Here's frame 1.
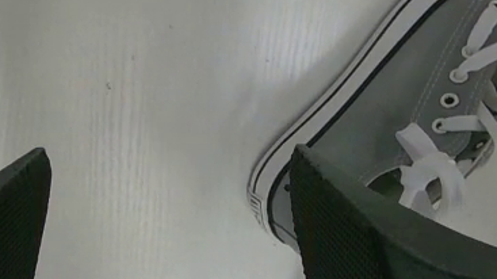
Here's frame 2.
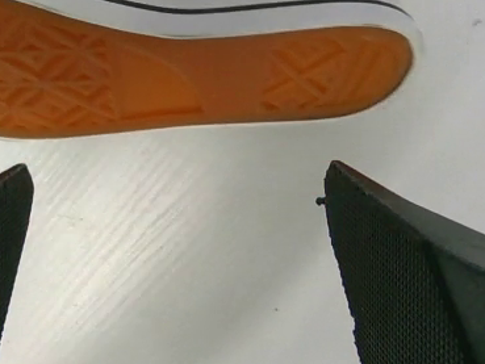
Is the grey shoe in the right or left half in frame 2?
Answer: Left.
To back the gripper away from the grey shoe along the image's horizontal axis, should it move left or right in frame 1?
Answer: Left.
